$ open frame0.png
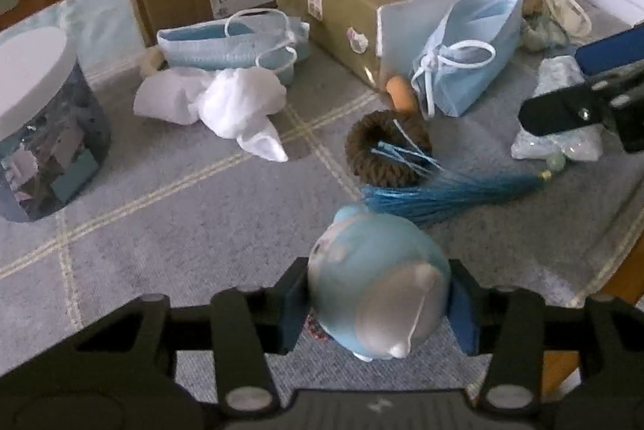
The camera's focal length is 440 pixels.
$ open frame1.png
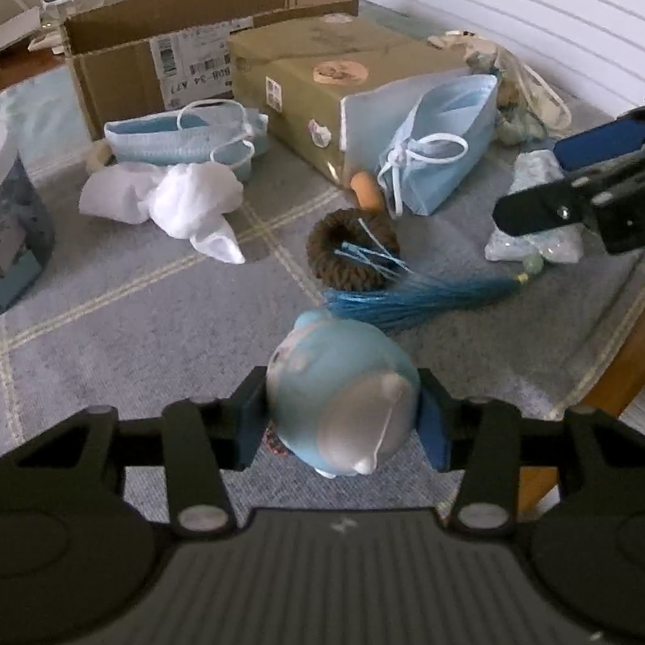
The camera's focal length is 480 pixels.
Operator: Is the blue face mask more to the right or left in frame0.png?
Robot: Right
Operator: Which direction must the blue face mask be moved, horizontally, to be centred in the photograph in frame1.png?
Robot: Left
